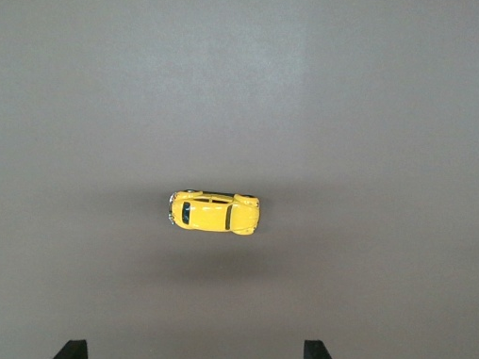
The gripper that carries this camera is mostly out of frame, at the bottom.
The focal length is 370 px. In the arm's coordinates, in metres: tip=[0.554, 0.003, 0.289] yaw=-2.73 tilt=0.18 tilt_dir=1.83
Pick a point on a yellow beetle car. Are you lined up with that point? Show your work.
Yellow beetle car: at (195, 209)
Going straight down, the gripper lands at: (217, 203)
Error right in the image ≈ -0.025 m
Error up in the image ≈ -0.008 m
Image right, in the arm's axes = (cos(yaw), sin(yaw)) = (cos(-2.73), sin(-2.73)) = (-0.916, -0.400)
Image up, in the arm's axes = (-sin(yaw), cos(yaw)) = (0.400, -0.916)
Move = error right * image right + error up * image up = -0.025 * (-0.916, -0.400) + (-0.008) * (0.400, -0.916) = (0.020, 0.017) m
New position = tip + move = (0.554, 0.003) + (0.020, 0.017) = (0.574, 0.020) m
Distance to move = sqrt(0.020^2 + 0.017^2) = 0.026 m
Lined up (within 0.02 m)? 0.026 >= 0.02, so no
